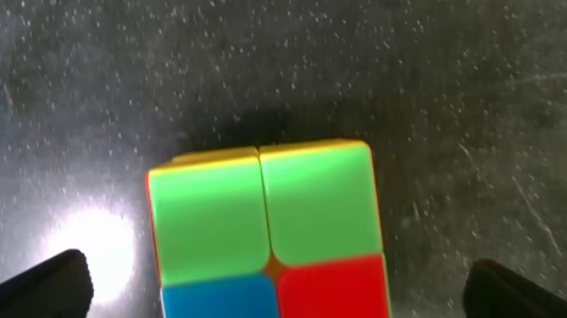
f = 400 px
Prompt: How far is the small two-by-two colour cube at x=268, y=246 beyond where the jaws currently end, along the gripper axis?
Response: 0.5 centimeters

